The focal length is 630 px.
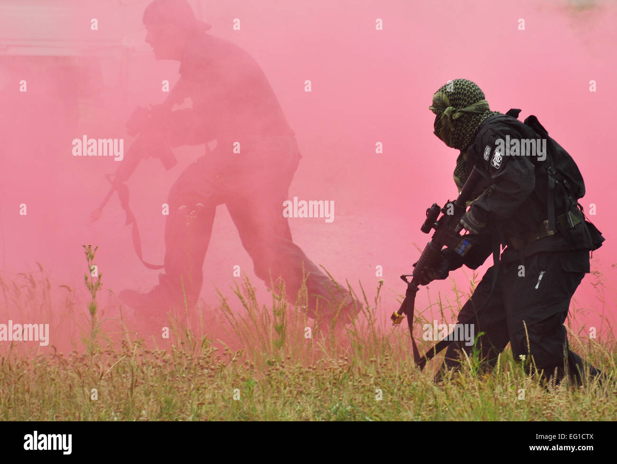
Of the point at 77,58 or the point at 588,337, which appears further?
the point at 77,58

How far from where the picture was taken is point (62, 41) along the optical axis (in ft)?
15.5

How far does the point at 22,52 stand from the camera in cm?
475

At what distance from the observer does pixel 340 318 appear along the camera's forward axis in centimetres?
411

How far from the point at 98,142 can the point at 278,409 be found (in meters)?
2.87

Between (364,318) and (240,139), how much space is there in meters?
1.52

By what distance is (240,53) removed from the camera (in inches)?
176

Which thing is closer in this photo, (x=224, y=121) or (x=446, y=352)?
(x=446, y=352)

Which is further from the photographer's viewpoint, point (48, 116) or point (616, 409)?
point (48, 116)

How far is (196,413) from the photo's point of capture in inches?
104

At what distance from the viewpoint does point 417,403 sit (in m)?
2.69

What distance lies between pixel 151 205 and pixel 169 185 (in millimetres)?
202

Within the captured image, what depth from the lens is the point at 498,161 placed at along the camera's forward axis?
2848mm

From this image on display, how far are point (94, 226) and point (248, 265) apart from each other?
122 centimetres

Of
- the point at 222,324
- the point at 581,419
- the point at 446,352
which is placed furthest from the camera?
the point at 222,324

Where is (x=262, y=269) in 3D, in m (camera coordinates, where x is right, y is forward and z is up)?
(-0.32, 4.39, -0.26)

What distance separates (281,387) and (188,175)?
2.05 m

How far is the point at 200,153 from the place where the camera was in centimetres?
468

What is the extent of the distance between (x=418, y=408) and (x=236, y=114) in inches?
102

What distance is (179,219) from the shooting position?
14.6ft

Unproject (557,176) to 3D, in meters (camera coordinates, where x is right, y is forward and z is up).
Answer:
(1.15, 2.90, 0.26)

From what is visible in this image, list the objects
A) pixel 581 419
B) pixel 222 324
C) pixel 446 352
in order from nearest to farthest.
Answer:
pixel 581 419, pixel 446 352, pixel 222 324

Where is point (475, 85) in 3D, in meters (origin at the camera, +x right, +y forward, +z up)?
(0.85, 3.18, 0.74)
